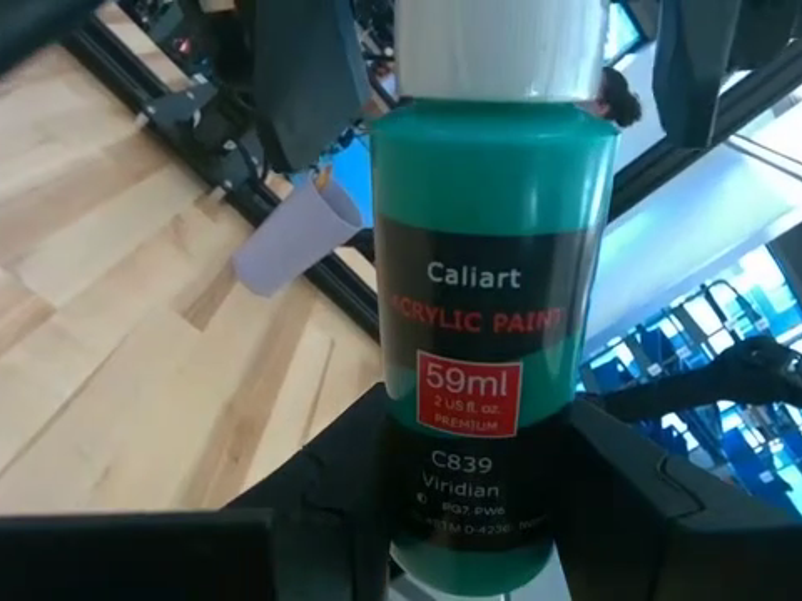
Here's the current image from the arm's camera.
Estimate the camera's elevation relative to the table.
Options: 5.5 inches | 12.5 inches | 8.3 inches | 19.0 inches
12.5 inches
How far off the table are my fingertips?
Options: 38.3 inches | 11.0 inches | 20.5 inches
11.0 inches
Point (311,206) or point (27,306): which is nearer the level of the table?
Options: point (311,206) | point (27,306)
point (27,306)
